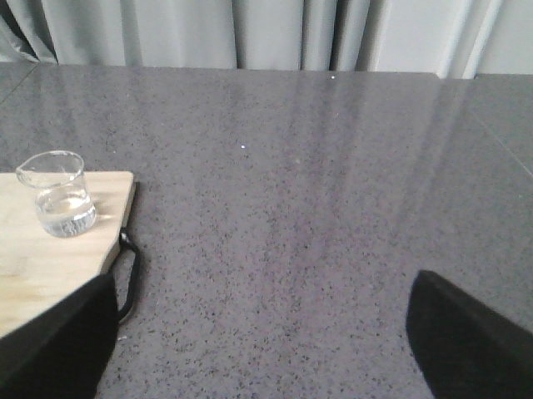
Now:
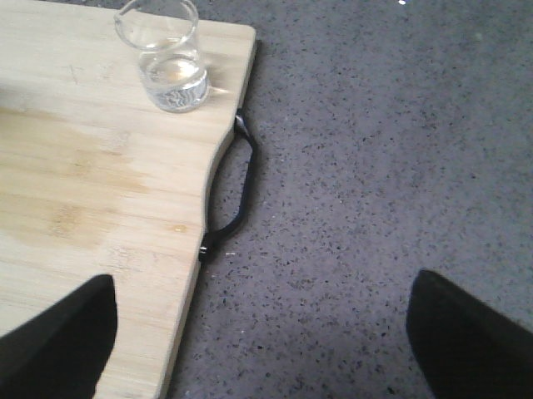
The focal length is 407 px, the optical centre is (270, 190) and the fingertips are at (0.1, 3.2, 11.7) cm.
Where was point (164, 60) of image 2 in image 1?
[57, 199]
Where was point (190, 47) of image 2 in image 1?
[79, 188]
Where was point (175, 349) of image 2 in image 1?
out of view
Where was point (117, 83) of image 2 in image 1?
[15, 224]
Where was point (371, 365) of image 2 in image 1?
[247, 395]
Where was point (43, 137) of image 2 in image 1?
out of view
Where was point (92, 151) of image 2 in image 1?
out of view
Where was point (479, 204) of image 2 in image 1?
[312, 264]
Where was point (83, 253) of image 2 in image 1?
out of view
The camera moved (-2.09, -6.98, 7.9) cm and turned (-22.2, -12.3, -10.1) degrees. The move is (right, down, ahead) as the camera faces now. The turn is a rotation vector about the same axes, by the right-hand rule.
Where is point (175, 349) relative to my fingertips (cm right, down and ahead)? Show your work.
Match in image 1: out of view, so can't triangulate
Estimated depth ≈ 21.3 cm
Right of the camera = (x - centre x) * depth / focal length = (175 - 270) * 21.3 / 407 = -5.0 cm
Down from the camera = (y - centre y) * depth / focal length = (349 - 190) * 21.3 / 407 = 8.3 cm
Offset = (right, down, depth) - fingertips = (-5.0, 8.3, 21.3) - (0.1, 3.2, 11.7) = (-5.1, 5.1, 9.6) cm
Between the fingers? no
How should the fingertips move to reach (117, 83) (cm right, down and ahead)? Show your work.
Match in image 1: (15, 224)
Lens distortion: small
Corrected for the turn = (15, 224) rotated by (22.2, 12.3, 10.1) degrees = (125, 30)
Shift in y = 30 - 83 = -53 px
Pixels from centre = 30 - 190 = -160 px
Depth = (focal length * move down - pixels from centre * move ahead) / shift = (407 * (-6.98) - (-160) * 7.9) / (-53) = (-2840.86 - (-1264)) / (-53) = -1576.86 / (-53) = 29.8 cm
Right of the camera = (x - centre x) * depth / focal length = (117 - 270) * 29.8 / 407 = -11.2 cm
Down from the camera = (y - centre y) * depth / focal length = (83 - 190) * 29.8 / 407 = -7.8 cm
Offset = (right, down, depth) - fingertips = (-11.2, -7.8, 29.8) - (0.1, 3.2, 11.7) = (-11.3, -11.0, 18.1) cm
Between the fingers? no
